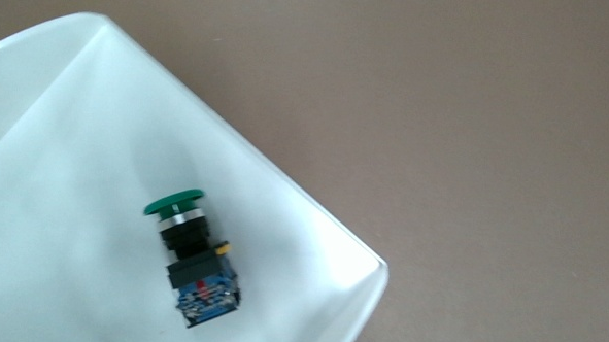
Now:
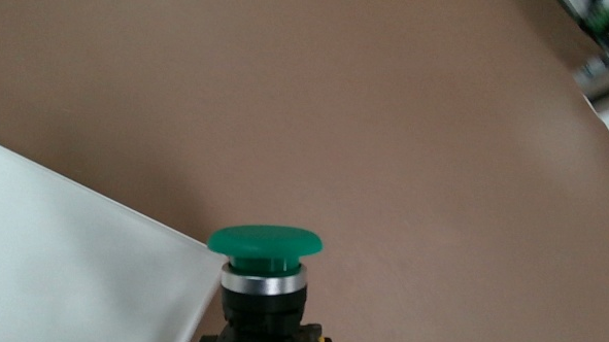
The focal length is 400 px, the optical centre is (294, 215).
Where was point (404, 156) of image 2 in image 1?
[590, 187]
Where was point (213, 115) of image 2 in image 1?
[381, 83]
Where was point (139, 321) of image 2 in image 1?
[260, 305]
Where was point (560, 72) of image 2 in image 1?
out of view
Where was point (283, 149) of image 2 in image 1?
[451, 144]
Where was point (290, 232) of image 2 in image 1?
moved
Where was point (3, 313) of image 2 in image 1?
[109, 253]
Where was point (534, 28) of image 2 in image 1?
out of view
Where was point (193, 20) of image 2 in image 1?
out of view
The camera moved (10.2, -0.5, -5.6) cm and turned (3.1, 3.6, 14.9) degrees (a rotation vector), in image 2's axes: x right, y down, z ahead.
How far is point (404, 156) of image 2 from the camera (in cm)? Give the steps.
Same point in image 1: (590, 187)
Lens distortion: small
Corrected for the turn = (590, 187) rotated by (-3.1, -3.6, -14.9) degrees = (538, 141)
Parallax in x = 538 - 404 = 134 px
Pixels from centre = 538 - 294 = 244 px
Depth = (focal length × move right - pixels from centre × move ahead) / parallax = (400 × 10.2 - 244 × (-5.6)) / 134 = (4080 - (-1366.4)) / 134 = 5446.4 / 134 = 40.6 cm
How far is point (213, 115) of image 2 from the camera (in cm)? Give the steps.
Same point in image 1: (381, 83)
Lens distortion: small
Corrected for the turn = (381, 83) rotated by (-3.1, -3.6, -14.9) degrees = (321, 93)
Parallax in x = 321 - 213 = 108 px
Pixels from centre = 321 - 294 = 27 px
Depth = (focal length × move right - pixels from centre × move ahead) / parallax = (400 × 10.2 - 27 × (-5.6)) / 108 = (4080 - (-151.2)) / 108 = 4231.2 / 108 = 39.2 cm
